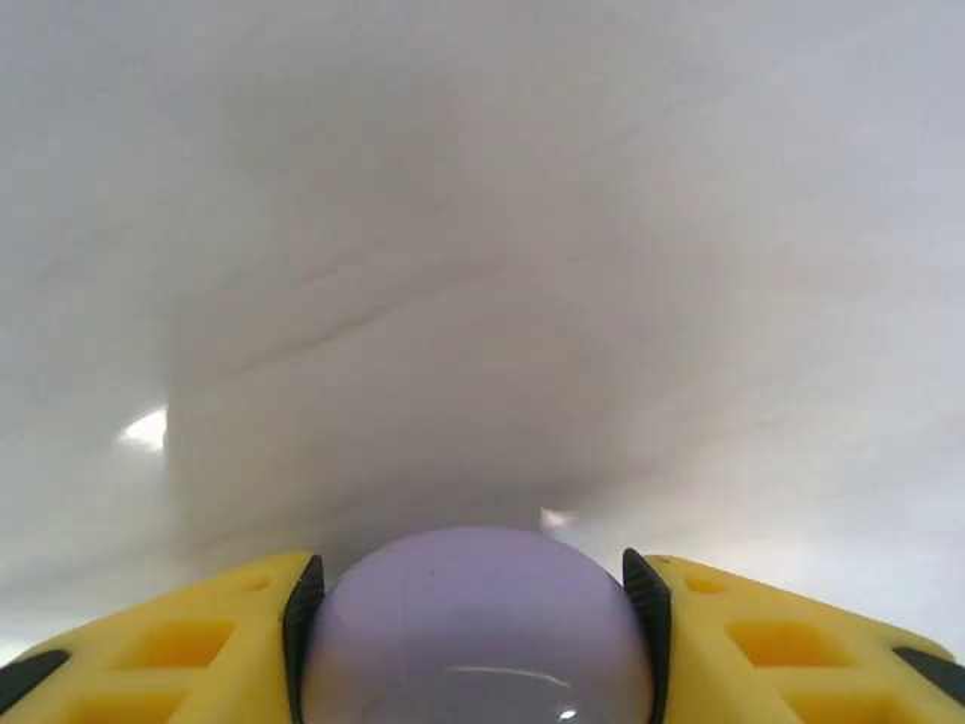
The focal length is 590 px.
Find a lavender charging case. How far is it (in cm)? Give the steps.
Location: (475, 625)
Edge pixels: (315, 625), (640, 625)
Span in the image = 640 - 315 = 325 px
Actual span ≈ 4.2 cm
Depth = focal length · actual span / span in the image = 590 · 4.2 / 325 = 7.6 cm
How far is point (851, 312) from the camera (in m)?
0.103
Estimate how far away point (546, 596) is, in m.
0.073
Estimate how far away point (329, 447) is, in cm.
9.2
